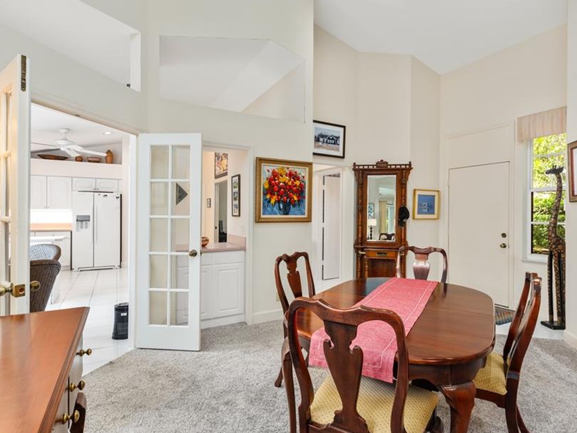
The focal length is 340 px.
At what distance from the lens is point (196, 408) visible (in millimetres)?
2116

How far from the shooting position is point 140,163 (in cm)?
302

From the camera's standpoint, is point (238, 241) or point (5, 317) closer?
point (5, 317)

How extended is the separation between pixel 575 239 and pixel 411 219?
188cm

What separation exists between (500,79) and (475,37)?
2.03 ft

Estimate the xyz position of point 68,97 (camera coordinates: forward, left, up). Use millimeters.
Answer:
(2370, 1523, 823)

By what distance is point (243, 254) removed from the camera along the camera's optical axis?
12.2ft

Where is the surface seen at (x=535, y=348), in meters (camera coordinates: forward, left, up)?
(2.98, -2.21, -1.18)

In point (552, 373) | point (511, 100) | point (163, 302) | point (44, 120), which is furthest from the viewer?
point (44, 120)

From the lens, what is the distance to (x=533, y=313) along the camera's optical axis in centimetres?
140

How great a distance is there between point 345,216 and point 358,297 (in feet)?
8.86

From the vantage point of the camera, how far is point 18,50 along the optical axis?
205cm

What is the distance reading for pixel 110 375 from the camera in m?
2.55

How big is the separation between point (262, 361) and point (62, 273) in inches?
225

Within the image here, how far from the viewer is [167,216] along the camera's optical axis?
120 inches

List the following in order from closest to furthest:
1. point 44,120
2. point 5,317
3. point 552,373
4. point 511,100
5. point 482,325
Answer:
point 5,317 < point 482,325 < point 552,373 < point 511,100 < point 44,120

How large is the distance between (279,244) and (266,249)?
17 cm

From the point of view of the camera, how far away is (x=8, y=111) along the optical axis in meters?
1.70

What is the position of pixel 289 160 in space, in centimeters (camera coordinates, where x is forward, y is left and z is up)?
(384, -2, 63)

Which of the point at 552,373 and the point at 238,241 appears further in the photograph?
the point at 238,241

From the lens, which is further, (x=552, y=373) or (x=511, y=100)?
(x=511, y=100)

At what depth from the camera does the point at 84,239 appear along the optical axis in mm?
7085

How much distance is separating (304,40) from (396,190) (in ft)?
7.31
